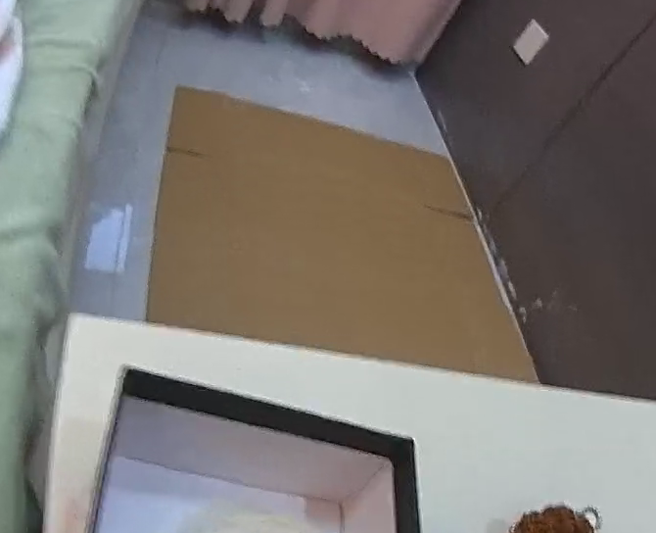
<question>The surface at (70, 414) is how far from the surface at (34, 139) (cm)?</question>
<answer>Looks like 20 cm.</answer>
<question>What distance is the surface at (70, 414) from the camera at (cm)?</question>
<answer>The depth is 22 cm.</answer>
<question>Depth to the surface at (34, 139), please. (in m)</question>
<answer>Somewhere near 0.34 m.</answer>
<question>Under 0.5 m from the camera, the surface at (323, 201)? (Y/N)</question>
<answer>N</answer>
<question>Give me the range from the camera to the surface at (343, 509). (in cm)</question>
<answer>Around 23 cm.</answer>
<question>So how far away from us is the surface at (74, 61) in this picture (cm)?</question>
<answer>Around 41 cm.</answer>
